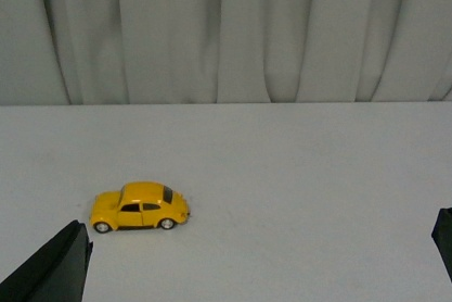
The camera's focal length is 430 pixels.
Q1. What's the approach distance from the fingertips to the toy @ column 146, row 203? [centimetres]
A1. 26.1 cm

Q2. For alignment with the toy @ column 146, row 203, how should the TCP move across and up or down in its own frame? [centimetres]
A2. Left by 7.1 cm, down by 21.4 cm

